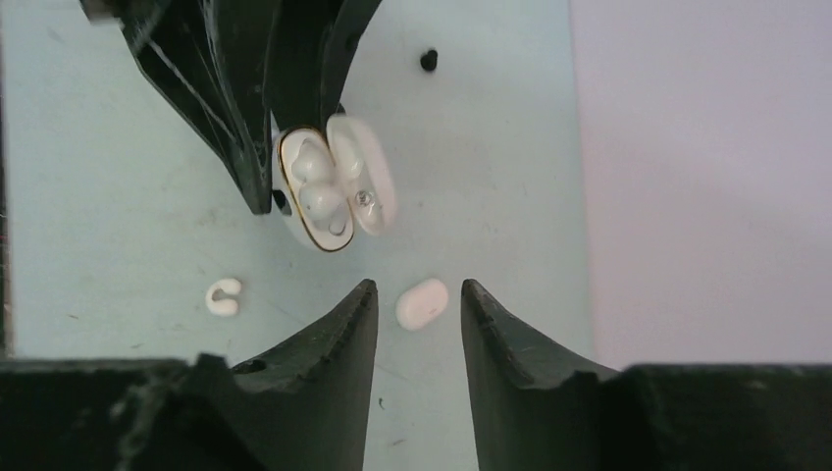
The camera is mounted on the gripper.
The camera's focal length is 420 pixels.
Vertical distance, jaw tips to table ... 21.6 cm.
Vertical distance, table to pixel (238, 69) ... 19.3 cm.
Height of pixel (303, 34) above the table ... 18.9 cm.
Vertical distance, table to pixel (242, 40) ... 20.3 cm.
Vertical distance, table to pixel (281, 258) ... 0.0 cm.
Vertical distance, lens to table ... 32.6 cm.
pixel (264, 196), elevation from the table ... 15.0 cm.
